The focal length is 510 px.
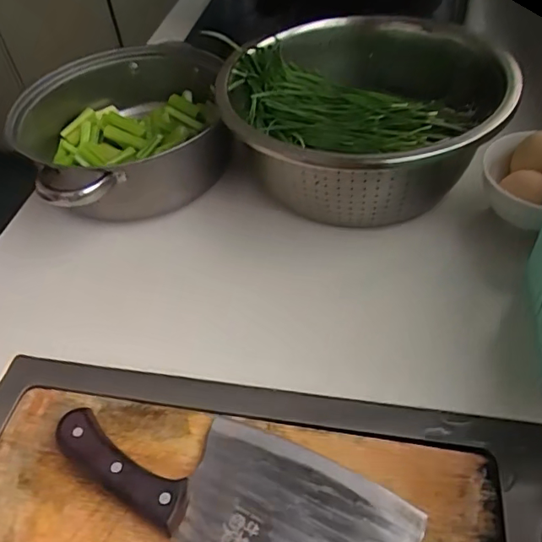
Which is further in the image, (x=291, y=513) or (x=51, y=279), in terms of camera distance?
(x=51, y=279)

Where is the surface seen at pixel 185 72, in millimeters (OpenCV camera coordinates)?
(-102, -236, 610)

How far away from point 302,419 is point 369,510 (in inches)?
3.00

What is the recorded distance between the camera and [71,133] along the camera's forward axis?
0.595 m

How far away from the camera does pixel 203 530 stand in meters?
0.323

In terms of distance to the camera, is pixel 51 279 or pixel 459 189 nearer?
pixel 459 189

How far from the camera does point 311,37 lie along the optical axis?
57.9 cm

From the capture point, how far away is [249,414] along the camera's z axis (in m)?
0.380

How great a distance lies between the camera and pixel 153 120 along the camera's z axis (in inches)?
23.57

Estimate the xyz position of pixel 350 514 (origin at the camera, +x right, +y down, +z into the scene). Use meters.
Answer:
(0.051, 0.155, 0.328)

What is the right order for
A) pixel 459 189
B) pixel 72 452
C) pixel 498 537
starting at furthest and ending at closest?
pixel 459 189, pixel 72 452, pixel 498 537

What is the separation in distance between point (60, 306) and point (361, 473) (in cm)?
46.9

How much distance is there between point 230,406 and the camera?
38.6cm

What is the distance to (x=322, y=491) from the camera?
33.6cm

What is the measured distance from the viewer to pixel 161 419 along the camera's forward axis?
0.381m

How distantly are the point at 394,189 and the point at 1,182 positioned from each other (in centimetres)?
174.4

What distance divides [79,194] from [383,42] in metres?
0.366

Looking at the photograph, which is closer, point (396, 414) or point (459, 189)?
point (396, 414)

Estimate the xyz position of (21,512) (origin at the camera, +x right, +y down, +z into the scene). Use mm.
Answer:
(-170, 165, 351)

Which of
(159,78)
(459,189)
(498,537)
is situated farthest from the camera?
(159,78)

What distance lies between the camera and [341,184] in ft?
1.396

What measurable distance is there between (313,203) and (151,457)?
0.250 m

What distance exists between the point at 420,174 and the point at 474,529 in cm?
25.9
